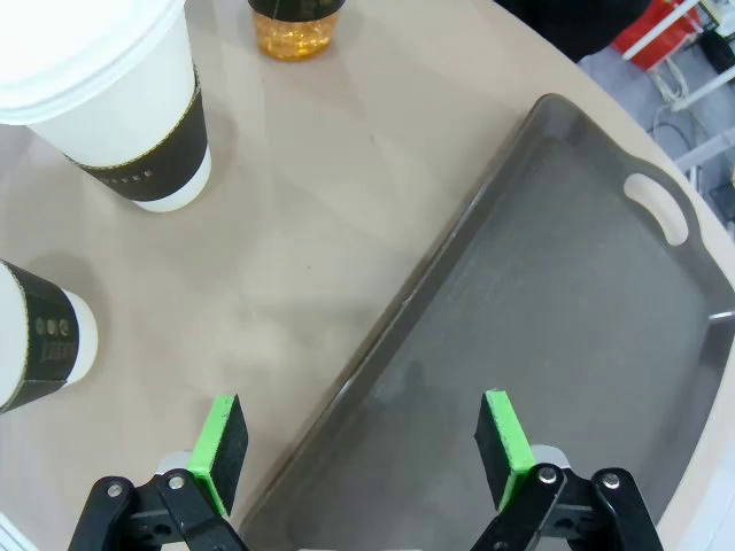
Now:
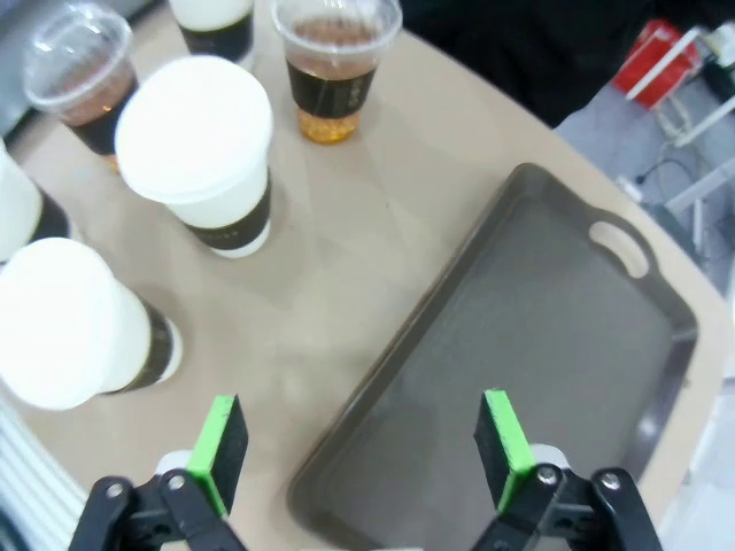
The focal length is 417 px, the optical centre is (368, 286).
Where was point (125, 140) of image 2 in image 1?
out of view
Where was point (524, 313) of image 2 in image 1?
[548, 286]
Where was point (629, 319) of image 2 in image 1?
[666, 296]
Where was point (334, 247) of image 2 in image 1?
[298, 194]
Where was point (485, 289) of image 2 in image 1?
[500, 254]
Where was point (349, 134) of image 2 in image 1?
[322, 48]
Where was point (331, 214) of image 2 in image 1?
[294, 149]
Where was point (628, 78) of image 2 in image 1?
[627, 38]
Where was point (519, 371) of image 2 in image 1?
[542, 361]
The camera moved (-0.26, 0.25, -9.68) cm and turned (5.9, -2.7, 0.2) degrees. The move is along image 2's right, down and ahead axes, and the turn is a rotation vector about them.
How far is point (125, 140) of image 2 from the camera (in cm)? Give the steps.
Same point in image 1: out of view, so can't triangulate
Depth by eye ≈ 18.9 cm
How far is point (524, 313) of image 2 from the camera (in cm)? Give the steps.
Same point in image 1: (548, 286)
Lens distortion: too large to triangulate
Depth by eye ≈ 36.7 cm
